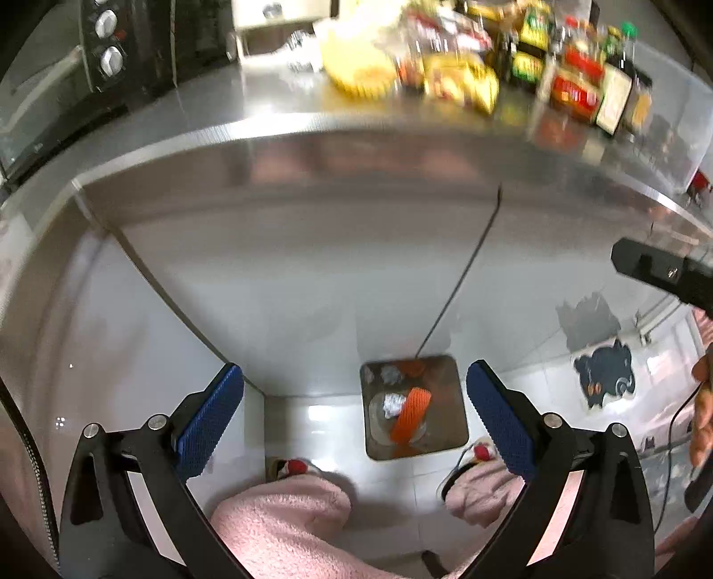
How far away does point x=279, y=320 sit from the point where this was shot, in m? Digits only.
0.371
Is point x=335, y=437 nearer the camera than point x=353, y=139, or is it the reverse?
point x=353, y=139
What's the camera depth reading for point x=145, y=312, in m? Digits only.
0.247
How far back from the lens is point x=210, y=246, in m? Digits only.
0.236
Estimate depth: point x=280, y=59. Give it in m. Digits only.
0.287
